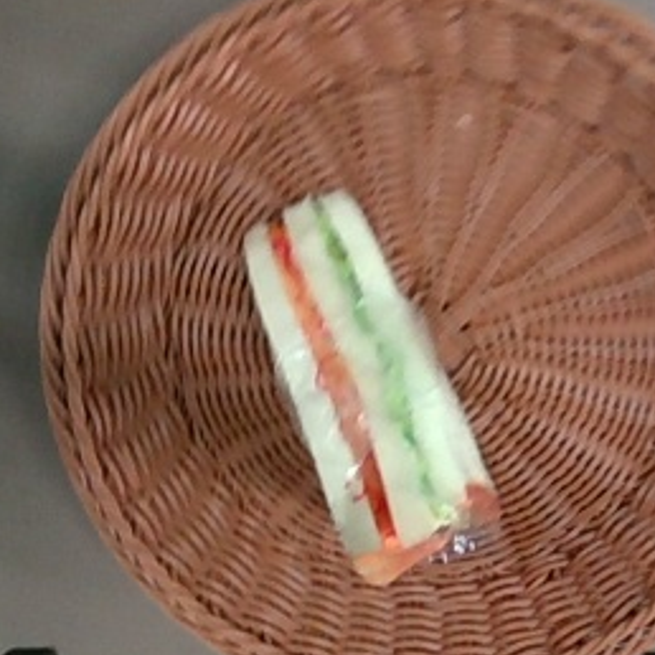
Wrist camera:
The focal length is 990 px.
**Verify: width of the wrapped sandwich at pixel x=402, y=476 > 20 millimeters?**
yes

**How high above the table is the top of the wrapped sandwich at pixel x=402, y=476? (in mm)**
129

